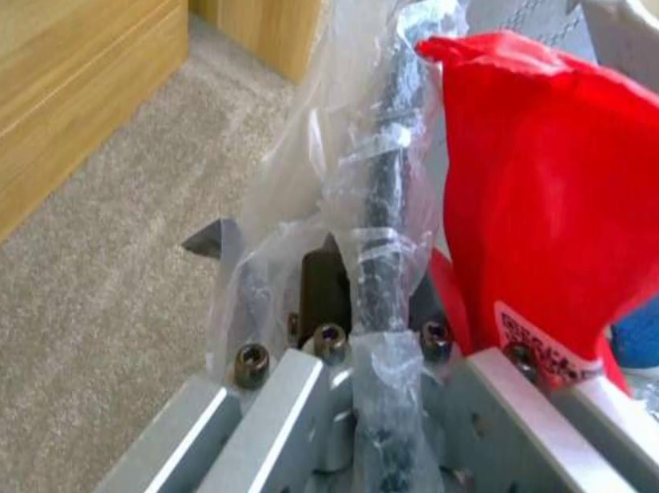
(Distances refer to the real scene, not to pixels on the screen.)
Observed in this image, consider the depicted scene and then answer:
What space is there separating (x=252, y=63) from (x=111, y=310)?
1.213 ft

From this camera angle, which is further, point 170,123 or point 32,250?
point 170,123

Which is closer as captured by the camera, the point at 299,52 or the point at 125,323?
the point at 125,323

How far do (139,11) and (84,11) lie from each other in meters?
0.061

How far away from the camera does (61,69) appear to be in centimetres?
40.7

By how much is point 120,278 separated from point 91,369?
0.079 metres

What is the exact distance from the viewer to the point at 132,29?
0.468 meters

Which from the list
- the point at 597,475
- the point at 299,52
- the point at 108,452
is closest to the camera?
the point at 597,475

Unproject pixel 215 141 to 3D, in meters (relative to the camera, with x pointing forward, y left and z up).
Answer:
(0.534, 0.157, 0.108)

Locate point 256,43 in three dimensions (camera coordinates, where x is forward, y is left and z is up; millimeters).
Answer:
(621, 118, 243)

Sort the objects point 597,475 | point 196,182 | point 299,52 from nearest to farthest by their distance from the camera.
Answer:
point 597,475 → point 196,182 → point 299,52

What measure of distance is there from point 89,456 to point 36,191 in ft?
0.743

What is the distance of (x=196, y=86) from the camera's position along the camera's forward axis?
22.52 inches

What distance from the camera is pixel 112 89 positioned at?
468 millimetres

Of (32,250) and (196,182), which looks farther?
(196,182)

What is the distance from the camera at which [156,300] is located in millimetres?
417

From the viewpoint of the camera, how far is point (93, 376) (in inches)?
14.45

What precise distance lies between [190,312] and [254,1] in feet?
1.205

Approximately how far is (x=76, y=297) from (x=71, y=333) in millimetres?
30

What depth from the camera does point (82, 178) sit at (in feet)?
1.497

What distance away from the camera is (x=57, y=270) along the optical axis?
15.79 inches

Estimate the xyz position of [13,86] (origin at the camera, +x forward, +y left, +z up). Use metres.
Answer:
(0.379, 0.315, 0.120)

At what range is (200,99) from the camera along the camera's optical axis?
0.562 meters
